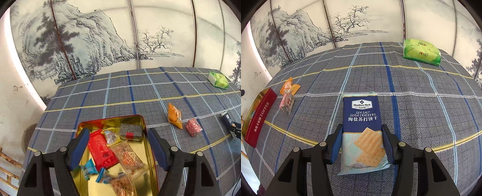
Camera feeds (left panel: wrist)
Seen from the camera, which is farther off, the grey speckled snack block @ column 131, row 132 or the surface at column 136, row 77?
The surface at column 136, row 77.
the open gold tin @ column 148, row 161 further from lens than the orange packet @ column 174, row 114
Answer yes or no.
No.
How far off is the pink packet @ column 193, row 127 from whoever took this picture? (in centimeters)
20.3 cm.
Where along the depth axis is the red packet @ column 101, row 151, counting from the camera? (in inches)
8.4 in.
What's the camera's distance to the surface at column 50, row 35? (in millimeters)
439 mm.
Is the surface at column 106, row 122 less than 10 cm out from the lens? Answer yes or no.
No.
